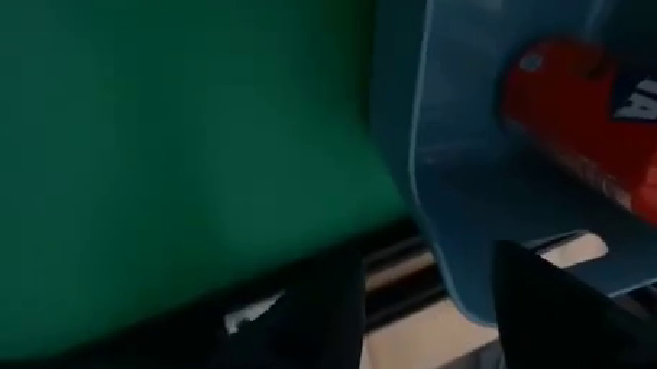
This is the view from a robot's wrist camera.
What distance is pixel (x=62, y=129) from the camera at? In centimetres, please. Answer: 21.0
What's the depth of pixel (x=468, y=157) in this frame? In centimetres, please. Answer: 28.3
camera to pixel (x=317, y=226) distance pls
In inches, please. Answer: 11.1
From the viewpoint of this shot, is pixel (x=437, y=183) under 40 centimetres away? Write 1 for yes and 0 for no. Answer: 1
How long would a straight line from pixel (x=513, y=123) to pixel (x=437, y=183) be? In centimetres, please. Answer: 5.6
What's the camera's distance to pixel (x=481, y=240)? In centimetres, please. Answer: 22.8
